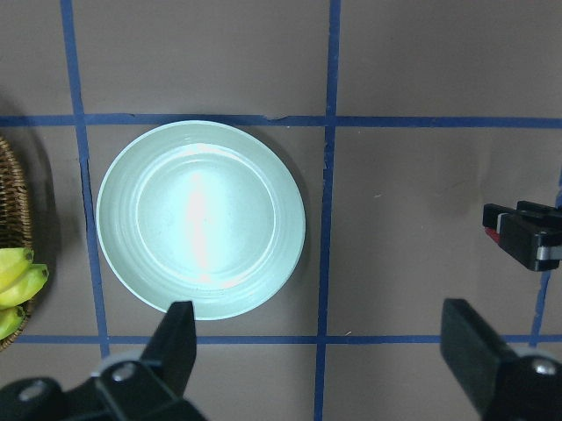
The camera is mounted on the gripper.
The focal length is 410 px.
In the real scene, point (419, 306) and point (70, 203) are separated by 38.0 cm, point to point.
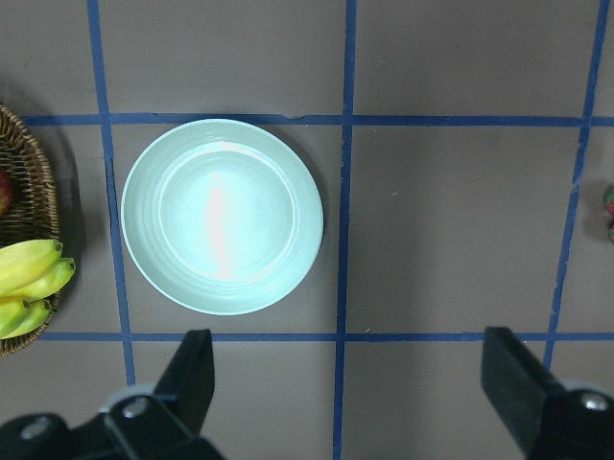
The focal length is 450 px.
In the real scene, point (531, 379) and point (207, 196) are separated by 38.7 cm, point to point.
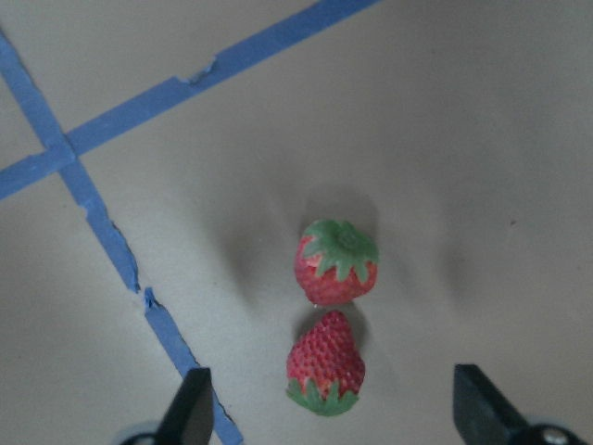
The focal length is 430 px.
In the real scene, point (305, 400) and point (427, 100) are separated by 12.5 cm, point to point.
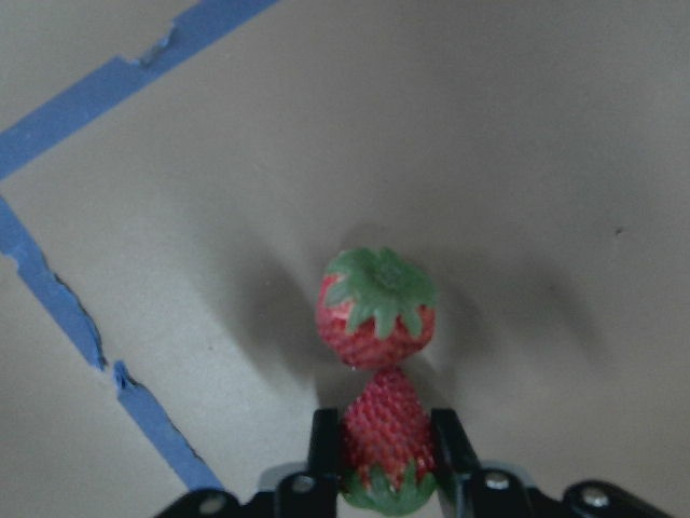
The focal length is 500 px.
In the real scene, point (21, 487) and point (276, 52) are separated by 15.5 cm, point to point.
